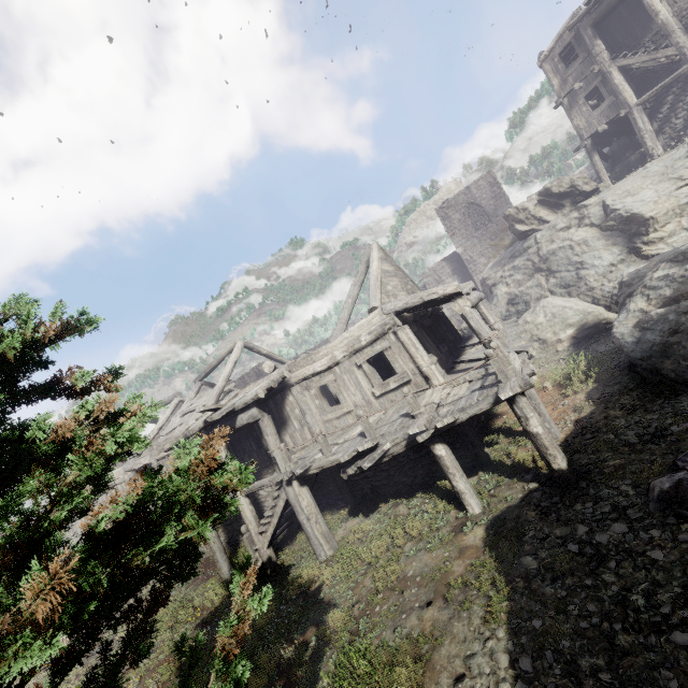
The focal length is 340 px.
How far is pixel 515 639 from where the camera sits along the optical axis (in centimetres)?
506

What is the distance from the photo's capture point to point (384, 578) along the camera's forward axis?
795 centimetres

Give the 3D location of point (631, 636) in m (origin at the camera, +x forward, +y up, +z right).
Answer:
(4.29, -3.65, 3.59)

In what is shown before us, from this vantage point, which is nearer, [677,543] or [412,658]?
[677,543]

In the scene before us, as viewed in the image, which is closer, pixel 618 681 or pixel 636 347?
pixel 618 681

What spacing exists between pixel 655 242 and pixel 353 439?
1430 cm

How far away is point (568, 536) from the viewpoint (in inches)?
244

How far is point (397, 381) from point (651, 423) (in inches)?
244

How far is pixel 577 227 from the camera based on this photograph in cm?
1652

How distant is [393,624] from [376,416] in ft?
17.6

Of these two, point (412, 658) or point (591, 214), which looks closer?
point (412, 658)

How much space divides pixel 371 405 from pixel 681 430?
7.54 metres

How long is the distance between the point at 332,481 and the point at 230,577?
16.3ft

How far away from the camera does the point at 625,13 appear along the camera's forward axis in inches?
711

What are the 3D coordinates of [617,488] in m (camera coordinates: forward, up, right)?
(6.56, -2.76, 5.22)

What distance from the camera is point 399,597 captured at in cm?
718

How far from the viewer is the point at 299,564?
10.9m

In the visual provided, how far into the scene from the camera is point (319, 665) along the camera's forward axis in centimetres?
660

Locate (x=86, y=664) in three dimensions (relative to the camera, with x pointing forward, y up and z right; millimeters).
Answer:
(12727, -11871, -9525)

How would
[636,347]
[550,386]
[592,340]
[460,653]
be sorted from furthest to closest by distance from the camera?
[592,340]
[550,386]
[636,347]
[460,653]

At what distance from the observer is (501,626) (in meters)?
5.36

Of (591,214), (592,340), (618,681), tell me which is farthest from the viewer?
(591,214)

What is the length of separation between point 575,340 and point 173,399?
75.9 feet
